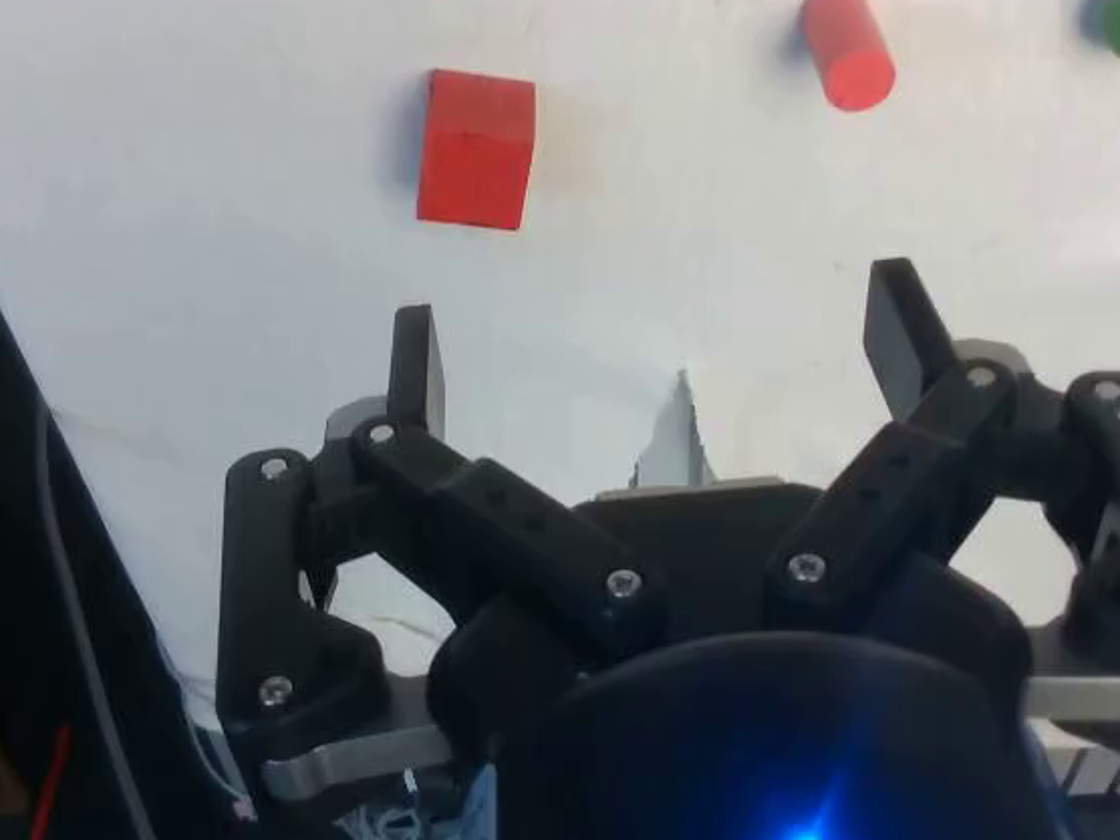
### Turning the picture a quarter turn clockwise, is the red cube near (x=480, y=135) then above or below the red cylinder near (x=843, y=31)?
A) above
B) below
A) above

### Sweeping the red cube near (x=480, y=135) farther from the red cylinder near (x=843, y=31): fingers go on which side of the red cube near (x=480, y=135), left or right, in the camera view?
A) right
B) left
A) right

